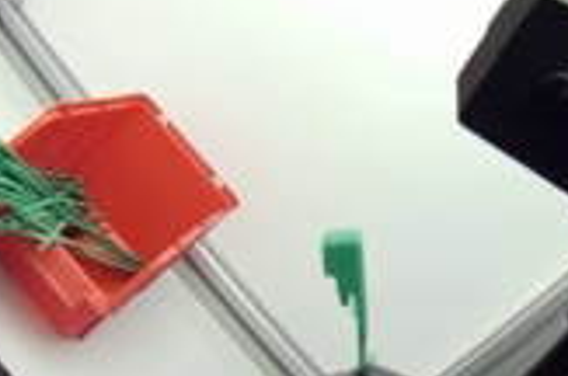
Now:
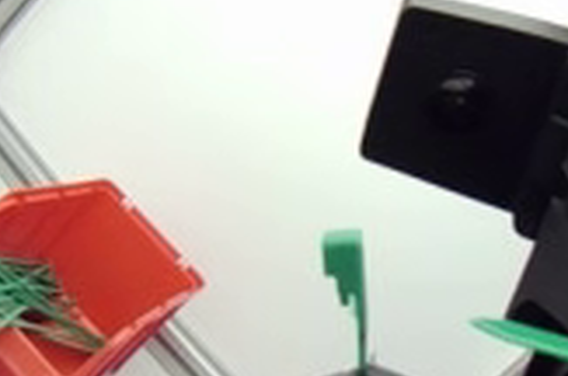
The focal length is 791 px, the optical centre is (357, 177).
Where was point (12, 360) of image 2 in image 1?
[54, 278]
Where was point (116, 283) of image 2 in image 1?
[150, 200]
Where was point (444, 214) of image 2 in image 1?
[478, 146]
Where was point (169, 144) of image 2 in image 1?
[203, 61]
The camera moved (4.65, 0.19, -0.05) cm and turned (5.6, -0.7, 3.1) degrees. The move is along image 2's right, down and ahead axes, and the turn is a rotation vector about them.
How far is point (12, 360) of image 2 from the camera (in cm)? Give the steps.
Same point in image 1: (54, 278)
Lens distortion: too large to triangulate
Depth by eye ≈ 52.2 cm
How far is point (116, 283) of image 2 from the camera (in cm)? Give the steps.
Same point in image 1: (150, 200)
Lens distortion: too large to triangulate
Depth by eye ≈ 73.3 cm
